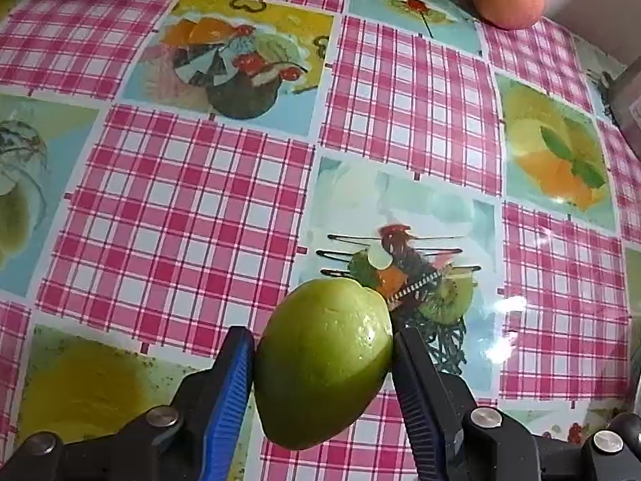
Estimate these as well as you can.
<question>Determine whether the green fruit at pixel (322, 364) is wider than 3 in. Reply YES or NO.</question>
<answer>NO</answer>
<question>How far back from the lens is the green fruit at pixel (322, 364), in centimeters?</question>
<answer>Roughly 10.1 cm from the viewpoint.</answer>
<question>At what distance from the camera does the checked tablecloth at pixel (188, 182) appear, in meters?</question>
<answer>The camera is 0.213 m from the checked tablecloth at pixel (188, 182).</answer>
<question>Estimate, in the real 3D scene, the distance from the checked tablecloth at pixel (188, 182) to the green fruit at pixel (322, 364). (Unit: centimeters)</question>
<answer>roughly 14.3 cm</answer>
